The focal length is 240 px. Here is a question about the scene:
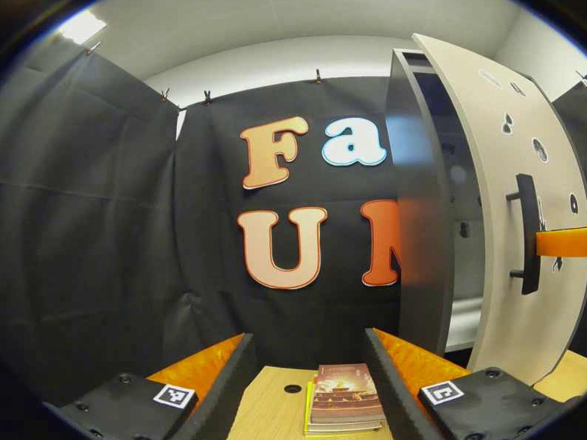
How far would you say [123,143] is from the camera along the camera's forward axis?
0.648 meters

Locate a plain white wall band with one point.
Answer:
(278,60)

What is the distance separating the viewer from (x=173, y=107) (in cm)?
94.4

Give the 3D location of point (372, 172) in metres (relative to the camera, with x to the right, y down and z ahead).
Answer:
(0.277, -0.191, 0.782)

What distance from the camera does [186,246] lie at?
0.859 m

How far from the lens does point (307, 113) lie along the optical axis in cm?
90.7

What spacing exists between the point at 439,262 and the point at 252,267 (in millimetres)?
637

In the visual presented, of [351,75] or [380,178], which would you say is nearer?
[380,178]

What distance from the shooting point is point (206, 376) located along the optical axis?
0.081 m

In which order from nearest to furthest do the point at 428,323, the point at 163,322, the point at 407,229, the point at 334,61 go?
the point at 428,323 < the point at 407,229 < the point at 163,322 < the point at 334,61

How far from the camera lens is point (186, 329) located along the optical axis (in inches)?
29.34

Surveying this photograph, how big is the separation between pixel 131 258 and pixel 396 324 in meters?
0.935

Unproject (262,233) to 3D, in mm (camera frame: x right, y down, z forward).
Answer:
(-110, 53, 821)

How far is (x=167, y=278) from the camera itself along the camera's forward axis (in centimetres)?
78.1

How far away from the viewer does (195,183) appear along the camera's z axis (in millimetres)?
908

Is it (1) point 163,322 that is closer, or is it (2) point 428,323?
(2) point 428,323

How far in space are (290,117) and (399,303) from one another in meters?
0.922

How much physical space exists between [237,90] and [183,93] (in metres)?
0.475
